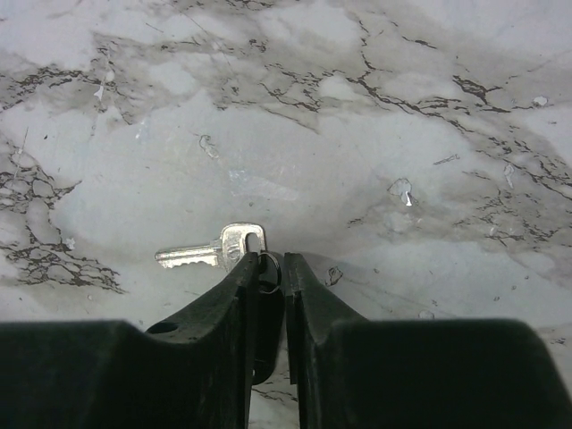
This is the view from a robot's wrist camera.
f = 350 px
[request] how far away is the point at (x=454, y=247) from the camera in this shot
Use metres.
[reply] 0.140 m.
[request] Please tell me the depth of the point at (x=399, y=232) as seen from the camera. Use metres.
[reply] 0.144 m.
[request] Need depth of the point at (x=530, y=38) from the camera. Use metres.
[reply] 0.130 m.
[request] Can you see whether the point at (x=179, y=336) or the point at (x=444, y=276) is farther from the camera?
[reply] The point at (x=444, y=276).
